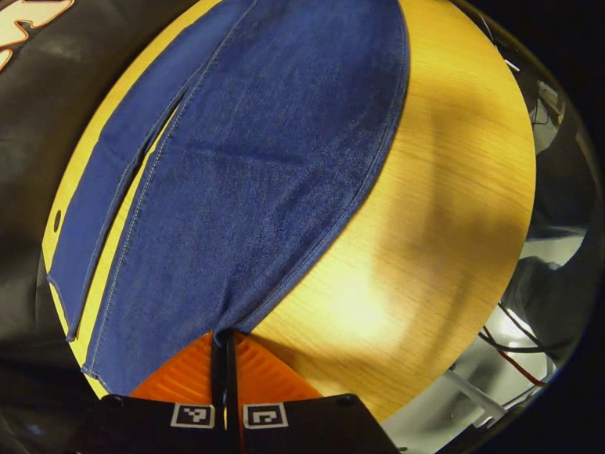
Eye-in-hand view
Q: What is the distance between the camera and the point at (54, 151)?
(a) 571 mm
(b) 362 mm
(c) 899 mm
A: (b) 362 mm
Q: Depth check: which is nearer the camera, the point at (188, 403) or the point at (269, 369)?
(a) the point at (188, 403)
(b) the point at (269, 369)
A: (a) the point at (188, 403)
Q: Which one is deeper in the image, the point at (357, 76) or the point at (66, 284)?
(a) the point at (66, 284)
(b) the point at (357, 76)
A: (a) the point at (66, 284)
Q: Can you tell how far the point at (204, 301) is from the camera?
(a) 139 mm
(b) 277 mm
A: (a) 139 mm
